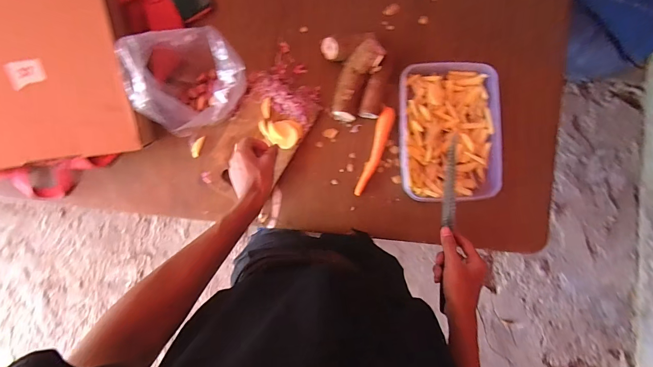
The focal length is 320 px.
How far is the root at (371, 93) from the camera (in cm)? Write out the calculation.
Edge pixels: (383, 67), (368, 118)
True size ≈ 10.6 cm
Size in the image = √((383 − 368)² + (118 − 67)²) = 53 px
Depth = focal length × true size / size in the image = 320 × 10.6 / 53 = 64.0 cm
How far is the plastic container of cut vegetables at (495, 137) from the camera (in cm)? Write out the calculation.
Edge pixels: (458, 62), (458, 200)
True size ≈ 28.1 cm
Size in the image = 200 − 62 = 138 px
Depth = focal length × true size / size in the image = 320 × 28.1 / 138 = 65.2 cm
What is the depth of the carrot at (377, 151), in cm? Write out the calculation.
Edge pixels: (390, 107), (360, 195)
True size ≈ 18.9 cm
Size in the image = √((390 − 360)² + (195 − 107)²) = 93 px
Depth = focal length × true size / size in the image = 320 × 18.9 / 93 = 65.0 cm
